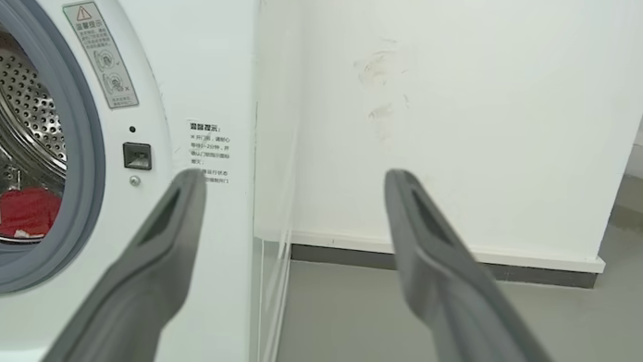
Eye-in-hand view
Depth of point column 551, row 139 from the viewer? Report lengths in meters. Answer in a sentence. In camera coordinates, point column 551, row 139 has a depth of 0.979 m.
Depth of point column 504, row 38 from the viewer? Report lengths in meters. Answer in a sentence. In camera coordinates, point column 504, row 38 has a depth of 0.904 m.
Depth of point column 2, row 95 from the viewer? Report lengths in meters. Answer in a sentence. In camera coordinates, point column 2, row 95 has a depth of 0.770 m.
